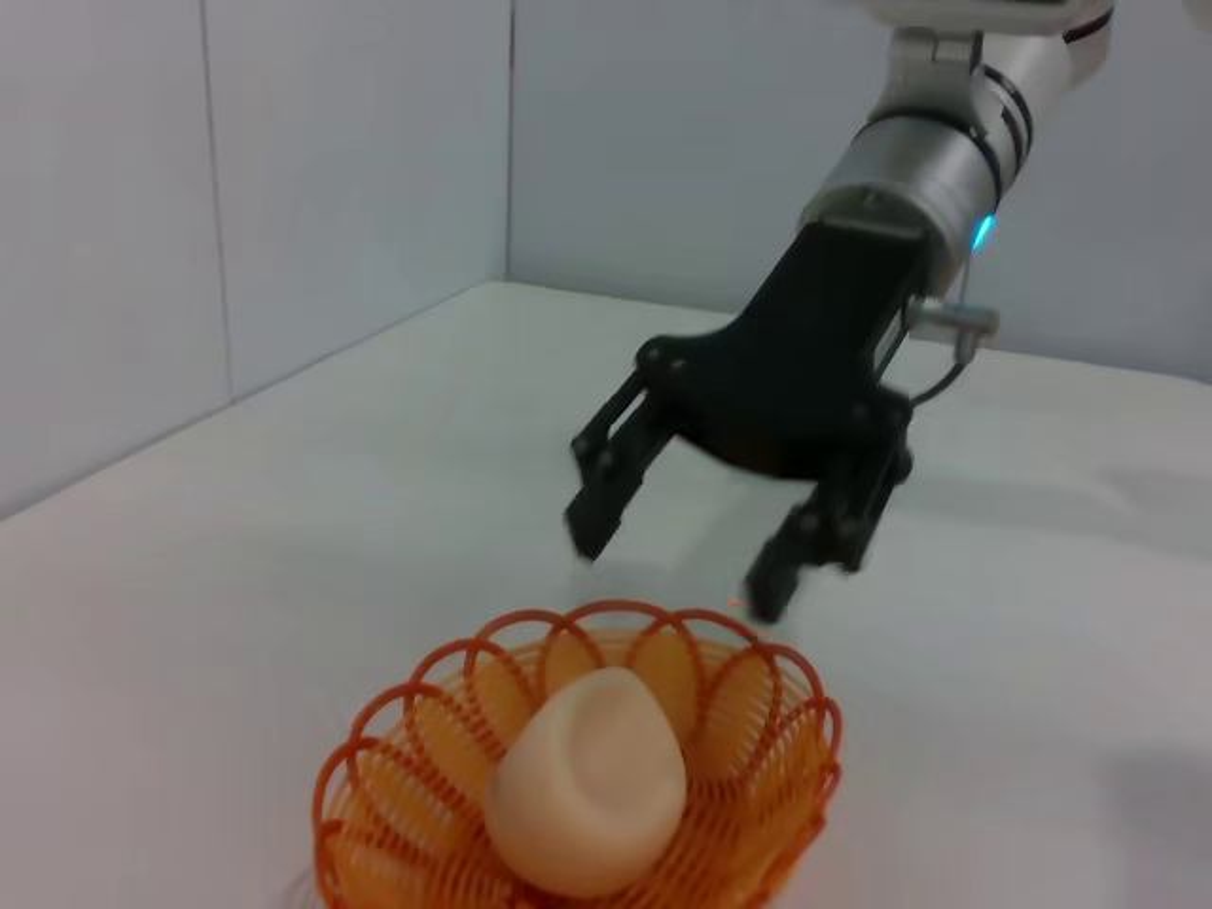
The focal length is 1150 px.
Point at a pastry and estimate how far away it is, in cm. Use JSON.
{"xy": [584, 786], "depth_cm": 31.9}
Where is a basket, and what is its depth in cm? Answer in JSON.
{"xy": [370, 758], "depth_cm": 33.6}
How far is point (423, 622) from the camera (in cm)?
49.0
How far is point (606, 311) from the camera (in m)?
0.96
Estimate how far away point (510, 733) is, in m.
0.38
